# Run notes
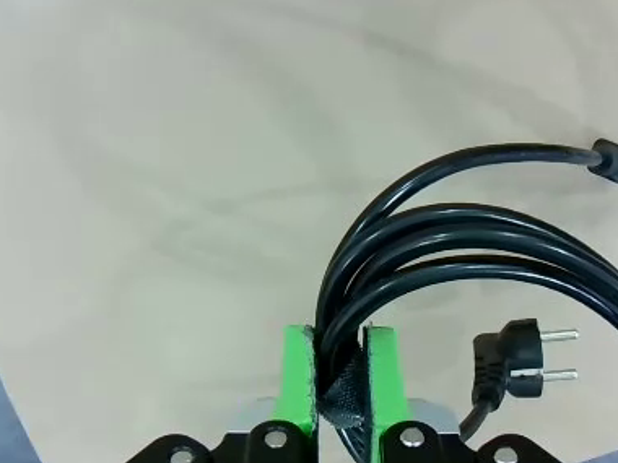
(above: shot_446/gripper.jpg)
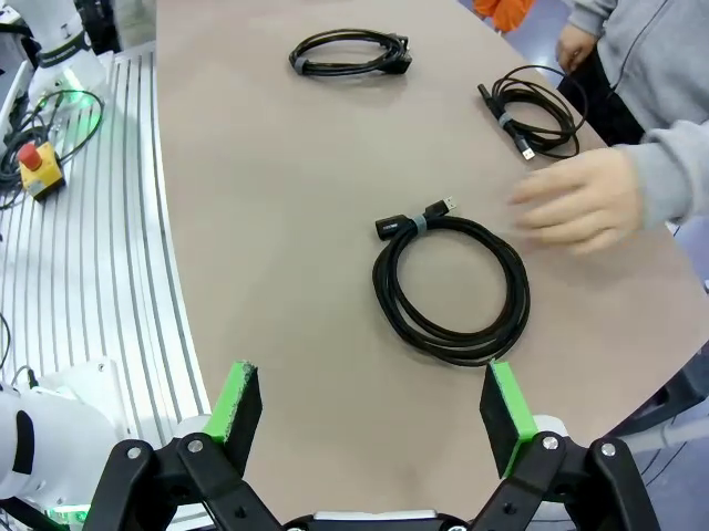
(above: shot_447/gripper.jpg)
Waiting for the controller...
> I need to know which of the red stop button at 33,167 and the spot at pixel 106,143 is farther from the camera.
the spot at pixel 106,143
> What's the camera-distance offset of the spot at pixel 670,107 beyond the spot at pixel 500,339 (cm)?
13.0 centimetres
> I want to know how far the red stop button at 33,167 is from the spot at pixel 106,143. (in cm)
15.9 centimetres
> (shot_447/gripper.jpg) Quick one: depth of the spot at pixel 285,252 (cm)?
38.5 centimetres
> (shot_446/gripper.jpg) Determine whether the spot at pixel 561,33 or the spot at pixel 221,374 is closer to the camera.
the spot at pixel 561,33
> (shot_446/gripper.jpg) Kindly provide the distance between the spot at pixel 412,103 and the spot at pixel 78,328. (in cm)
19.7 centimetres
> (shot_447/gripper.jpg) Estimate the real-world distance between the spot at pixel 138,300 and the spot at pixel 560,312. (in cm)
52.9 centimetres
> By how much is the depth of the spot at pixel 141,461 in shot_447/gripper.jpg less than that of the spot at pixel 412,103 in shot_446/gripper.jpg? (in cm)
17.4 centimetres
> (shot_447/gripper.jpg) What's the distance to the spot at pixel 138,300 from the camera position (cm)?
50.8 centimetres
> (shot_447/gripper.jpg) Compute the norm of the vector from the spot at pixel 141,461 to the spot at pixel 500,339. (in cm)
31.9 centimetres
